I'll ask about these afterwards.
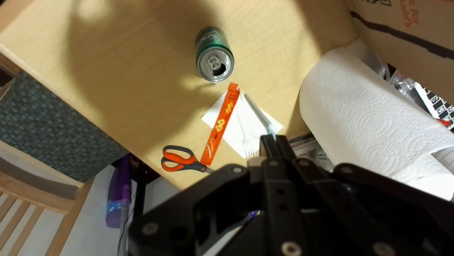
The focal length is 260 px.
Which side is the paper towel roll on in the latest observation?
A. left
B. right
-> B
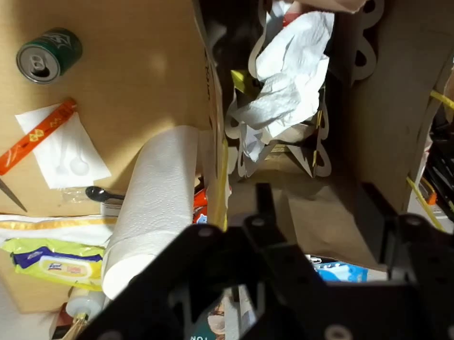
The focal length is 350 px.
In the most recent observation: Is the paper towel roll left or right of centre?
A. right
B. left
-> B
